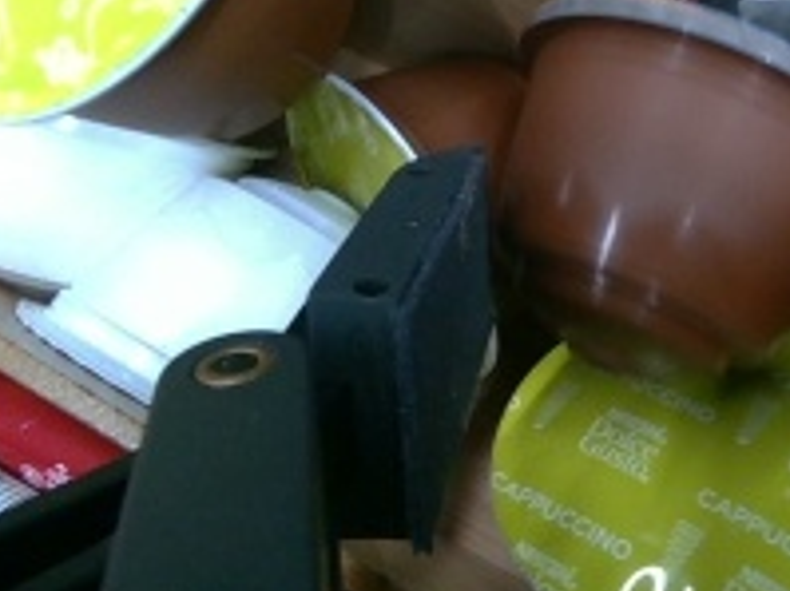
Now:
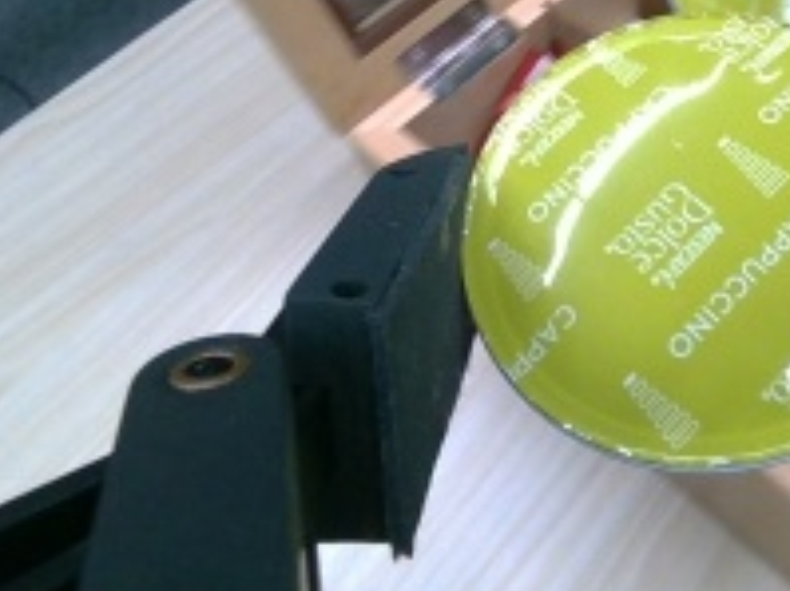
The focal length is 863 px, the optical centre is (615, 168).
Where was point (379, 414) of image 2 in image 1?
on the gripper
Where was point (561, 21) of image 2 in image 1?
out of view
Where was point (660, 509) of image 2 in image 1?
out of view
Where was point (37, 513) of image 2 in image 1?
on the gripper
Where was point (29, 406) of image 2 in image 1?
out of view
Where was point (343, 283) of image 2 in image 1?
on the gripper
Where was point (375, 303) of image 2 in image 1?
on the gripper
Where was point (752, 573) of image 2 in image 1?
out of view
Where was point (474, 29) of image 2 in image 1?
out of view
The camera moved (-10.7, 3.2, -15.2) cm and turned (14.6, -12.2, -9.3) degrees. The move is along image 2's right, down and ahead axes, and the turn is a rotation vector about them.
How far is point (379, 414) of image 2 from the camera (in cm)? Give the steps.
In image 1: it moves with the camera, so can't triangulate
Estimated depth ≈ 7.0 cm
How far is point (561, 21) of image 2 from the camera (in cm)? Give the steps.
In image 1: out of view, so can't triangulate
Estimated depth ≈ 29.5 cm
